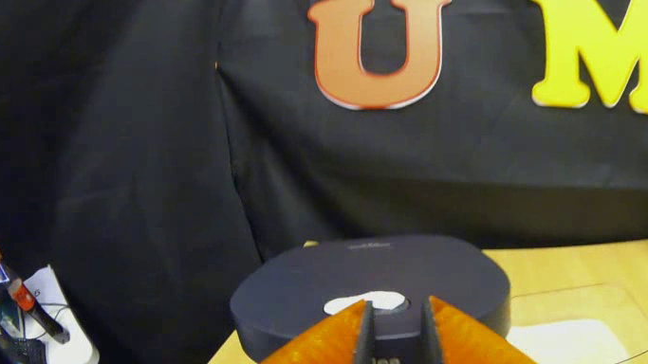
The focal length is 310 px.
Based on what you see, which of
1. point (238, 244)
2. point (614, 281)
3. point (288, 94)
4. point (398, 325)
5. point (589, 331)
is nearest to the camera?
point (398, 325)

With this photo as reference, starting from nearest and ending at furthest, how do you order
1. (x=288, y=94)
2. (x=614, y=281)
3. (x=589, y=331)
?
(x=589, y=331) < (x=614, y=281) < (x=288, y=94)

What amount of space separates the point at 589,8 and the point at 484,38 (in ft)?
0.729

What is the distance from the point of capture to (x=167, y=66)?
626 millimetres

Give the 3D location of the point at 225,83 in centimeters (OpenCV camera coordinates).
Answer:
(-26.8, -27.7, 71.1)

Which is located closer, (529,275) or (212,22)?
(529,275)

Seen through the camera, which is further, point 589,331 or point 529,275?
point 529,275

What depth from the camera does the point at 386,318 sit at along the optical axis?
0.464 ft

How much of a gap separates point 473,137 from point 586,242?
0.389 meters

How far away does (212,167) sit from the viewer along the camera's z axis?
74.5 centimetres

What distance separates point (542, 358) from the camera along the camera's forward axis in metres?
0.243

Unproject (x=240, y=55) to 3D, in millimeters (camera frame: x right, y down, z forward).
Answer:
(-226, -344, 667)

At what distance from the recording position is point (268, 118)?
0.692m

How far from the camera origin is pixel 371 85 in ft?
1.833

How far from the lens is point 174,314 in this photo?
0.731m

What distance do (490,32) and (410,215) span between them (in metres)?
0.462

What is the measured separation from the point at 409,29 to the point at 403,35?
0.057ft

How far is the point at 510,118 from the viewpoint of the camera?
45.1cm

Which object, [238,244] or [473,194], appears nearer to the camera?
[473,194]

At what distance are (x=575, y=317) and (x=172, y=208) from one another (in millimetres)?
875

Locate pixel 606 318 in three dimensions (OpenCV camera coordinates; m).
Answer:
(0.399, 0.246, 0.252)

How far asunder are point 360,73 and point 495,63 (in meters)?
0.264

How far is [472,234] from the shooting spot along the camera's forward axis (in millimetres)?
589
